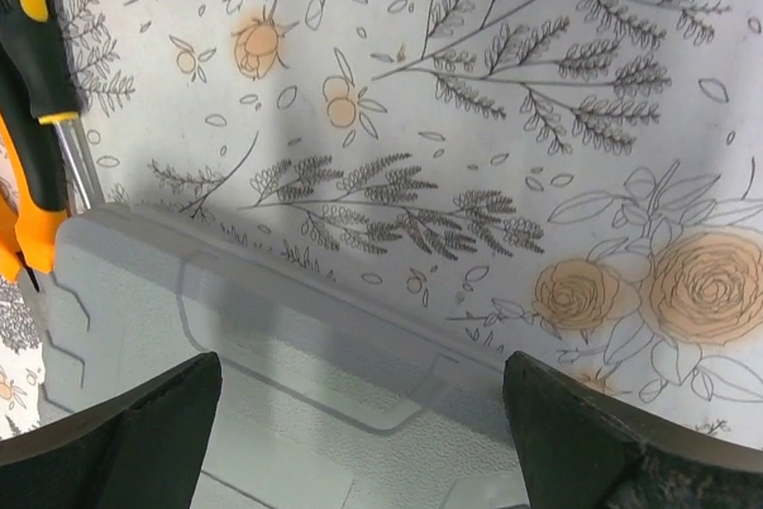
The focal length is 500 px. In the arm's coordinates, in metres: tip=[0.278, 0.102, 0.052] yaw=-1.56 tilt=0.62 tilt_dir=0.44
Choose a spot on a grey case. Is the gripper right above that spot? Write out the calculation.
Grey case: pixel (362, 477)
Going straight down, the gripper lands at: (362, 359)
Offset right in the image ≈ 0.001 m
Offset up in the image ≈ -0.041 m
Image right, in the arm's axes = (cos(yaw), sin(yaw)) = (cos(-1.56), sin(-1.56)) = (0.011, -1.000)
Image up, in the arm's axes = (-sin(yaw), cos(yaw)) = (1.000, 0.011)
Move = offset right · image right + offset up · image up = 0.001 · (0.011, -1.000) + (-0.041) · (1.000, 0.011) = (-0.041, -0.001) m
New position = tip + move = (0.278, 0.102) + (-0.041, -0.001) = (0.237, 0.101) m
Distance to move = √((-0.041)² + (-0.001)²) = 0.041 m
Lined up (within 0.02 m)? 0.041 ≥ 0.02, so no
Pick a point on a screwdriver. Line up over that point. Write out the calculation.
Screwdriver: pixel (22, 15)
Going straight down, the gripper lands at: (362, 359)
Offset right in the image ≈ -0.139 m
Offset up in the image ≈ 0.108 m
Image right, in the arm's axes = (cos(yaw), sin(yaw)) = (cos(-1.56), sin(-1.56)) = (0.011, -1.000)
Image up, in the arm's axes = (-sin(yaw), cos(yaw)) = (1.000, 0.011)
Move = offset right · image right + offset up · image up = -0.139 · (0.011, -1.000) + 0.108 · (1.000, 0.011) = (0.106, 0.140) m
New position = tip + move = (0.278, 0.102) + (0.106, 0.140) = (0.384, 0.242) m
Distance to move = √(0.106² + 0.140²) = 0.176 m
Lined up before the move (within 0.02 m)? 0.176 ≥ 0.02, so no
